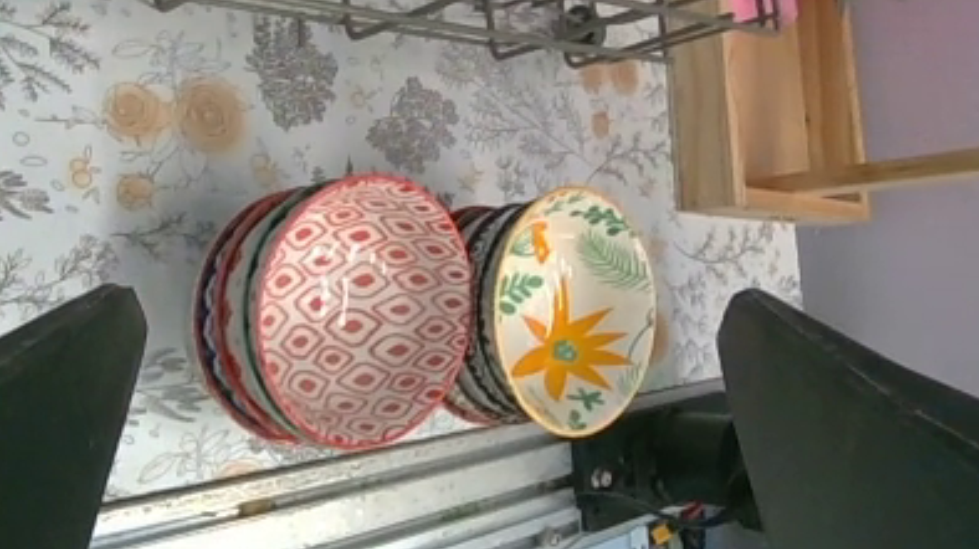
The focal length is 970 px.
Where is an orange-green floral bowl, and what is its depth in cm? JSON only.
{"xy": [575, 279], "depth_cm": 53.8}
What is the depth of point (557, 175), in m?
0.676
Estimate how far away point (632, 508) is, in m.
0.659
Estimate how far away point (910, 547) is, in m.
0.089
